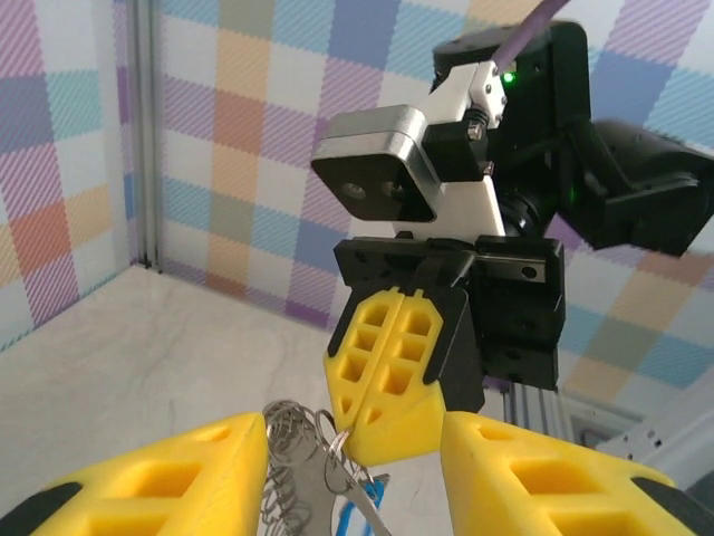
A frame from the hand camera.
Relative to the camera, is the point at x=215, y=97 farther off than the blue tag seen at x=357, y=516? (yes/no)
Yes
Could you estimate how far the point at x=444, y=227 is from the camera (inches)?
Roughly 7.7 inches.
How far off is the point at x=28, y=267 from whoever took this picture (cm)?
Roughly 62.2 centimeters from the viewpoint.
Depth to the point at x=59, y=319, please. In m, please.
Looks like 0.669 meters.
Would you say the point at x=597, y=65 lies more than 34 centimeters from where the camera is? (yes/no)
Yes
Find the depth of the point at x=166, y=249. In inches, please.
34.6 inches or so.
